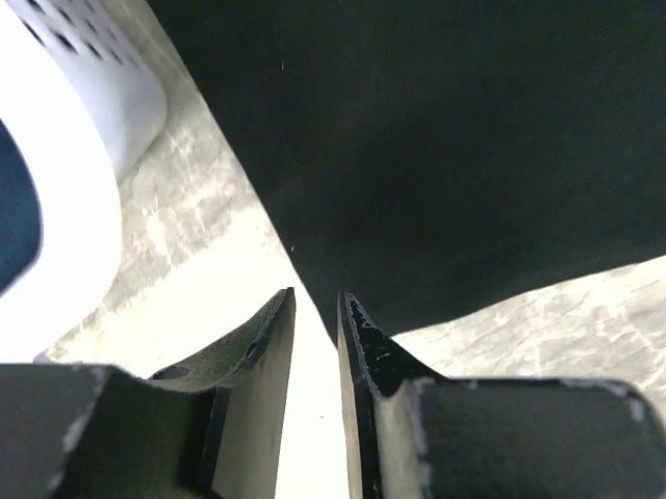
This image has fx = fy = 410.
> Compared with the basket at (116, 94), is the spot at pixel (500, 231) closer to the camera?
No
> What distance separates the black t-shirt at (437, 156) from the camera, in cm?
15.8 cm
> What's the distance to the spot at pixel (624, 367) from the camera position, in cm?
18.9 cm
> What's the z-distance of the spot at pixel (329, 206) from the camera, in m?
0.174 m
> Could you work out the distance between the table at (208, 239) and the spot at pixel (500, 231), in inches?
5.1 in
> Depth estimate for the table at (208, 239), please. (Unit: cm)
19.3 cm
